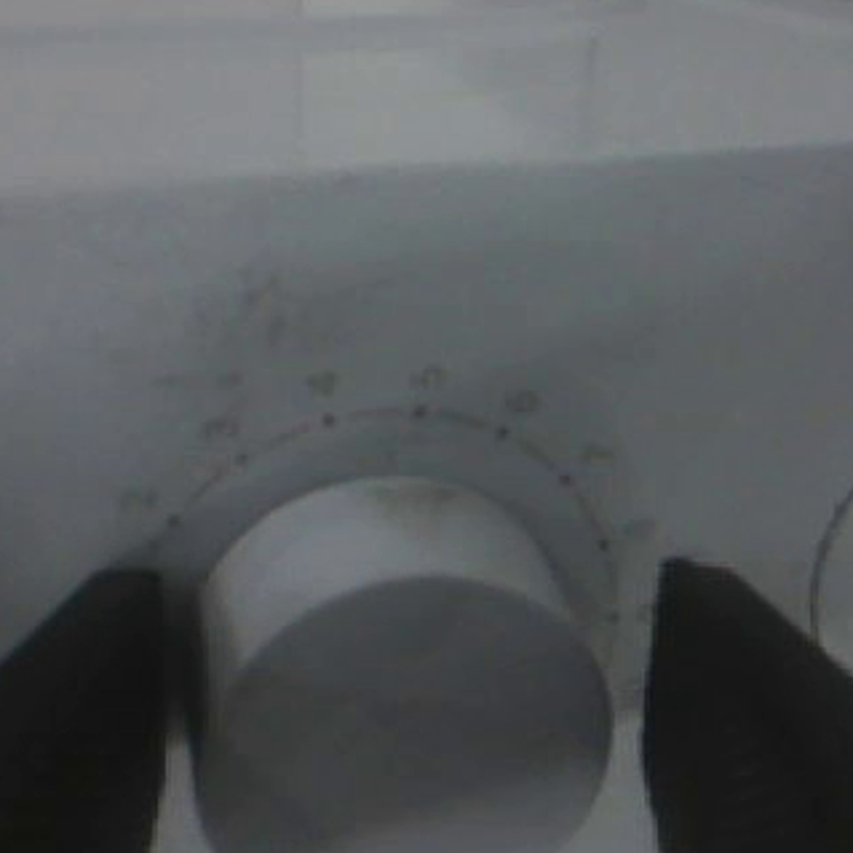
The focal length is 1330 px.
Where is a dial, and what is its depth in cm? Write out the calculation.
Location: (394, 533)
Endpoints: (189, 735), (604, 669)
Apparent size = √((604 − 189)² + (735 − 669)²) = 420 px
Real size ≈ 3.5 cm
Depth = focal length × real size ÷ apparent size = 1330 × 3.5 ÷ 420 = 11.1 cm
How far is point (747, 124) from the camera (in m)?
0.130
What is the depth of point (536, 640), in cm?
11.2
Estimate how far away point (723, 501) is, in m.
0.131
